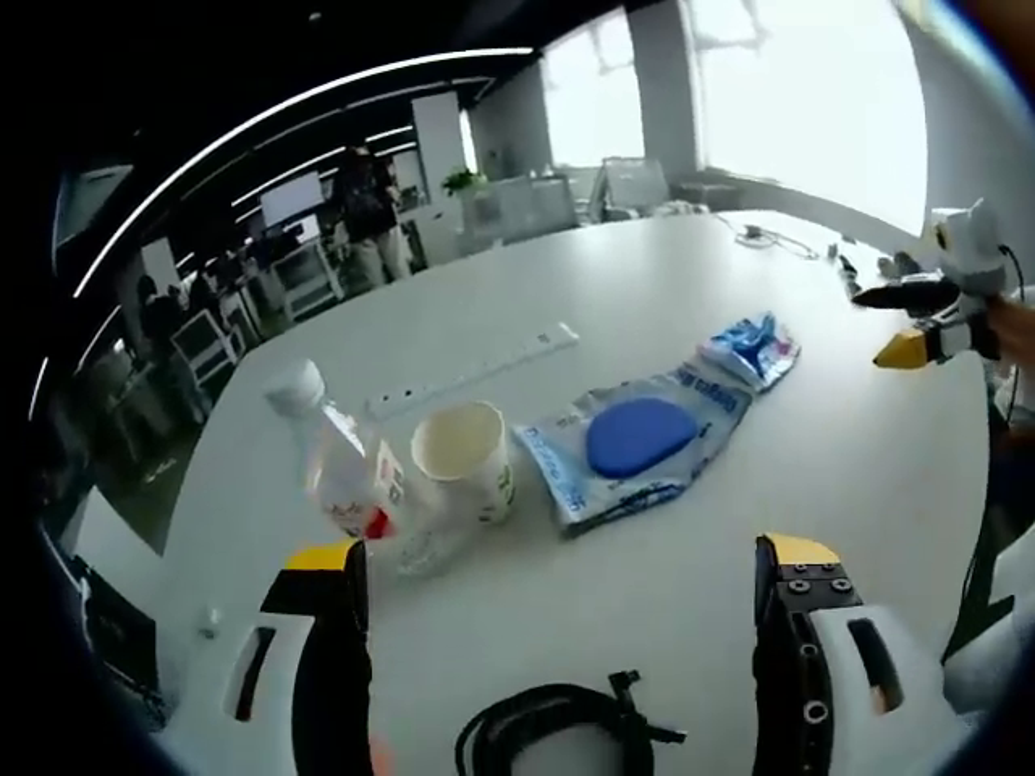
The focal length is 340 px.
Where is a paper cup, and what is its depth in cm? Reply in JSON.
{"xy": [458, 445], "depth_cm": 24.8}
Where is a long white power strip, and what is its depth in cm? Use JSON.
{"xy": [555, 338], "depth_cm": 46.6}
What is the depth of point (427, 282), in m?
0.768
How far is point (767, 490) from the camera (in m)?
0.242
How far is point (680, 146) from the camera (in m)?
2.011
